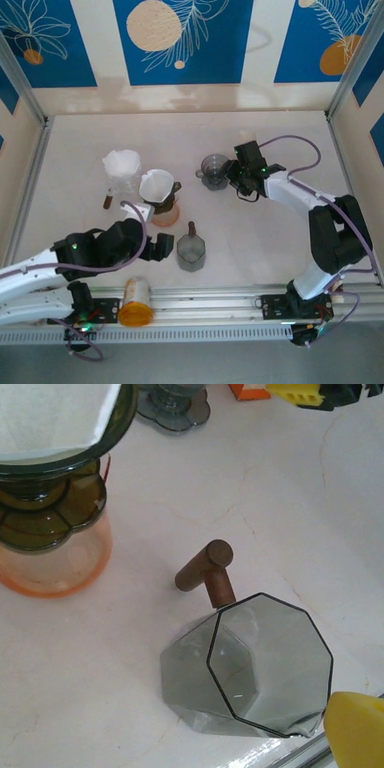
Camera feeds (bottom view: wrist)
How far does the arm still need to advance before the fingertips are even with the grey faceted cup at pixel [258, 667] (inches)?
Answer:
6.4 inches
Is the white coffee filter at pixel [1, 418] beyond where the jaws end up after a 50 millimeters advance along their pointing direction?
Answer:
yes
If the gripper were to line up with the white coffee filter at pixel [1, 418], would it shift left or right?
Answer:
left
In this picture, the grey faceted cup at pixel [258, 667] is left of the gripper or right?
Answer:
right
